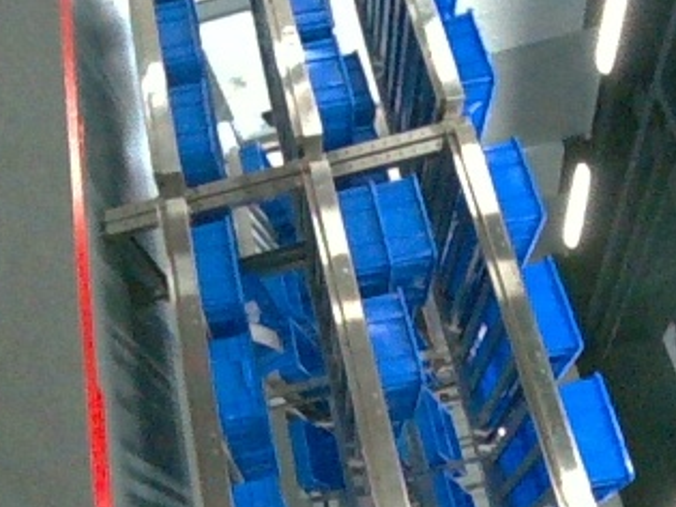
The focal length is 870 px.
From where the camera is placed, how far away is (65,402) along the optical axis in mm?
549

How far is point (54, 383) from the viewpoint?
54.4 centimetres

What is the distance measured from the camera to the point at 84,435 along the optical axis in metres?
0.565

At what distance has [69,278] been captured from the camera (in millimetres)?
629

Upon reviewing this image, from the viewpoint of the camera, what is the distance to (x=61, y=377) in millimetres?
558

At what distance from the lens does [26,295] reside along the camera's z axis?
546mm

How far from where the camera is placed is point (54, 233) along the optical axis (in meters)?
0.627

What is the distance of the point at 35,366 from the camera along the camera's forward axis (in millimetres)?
523

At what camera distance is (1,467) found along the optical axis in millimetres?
445
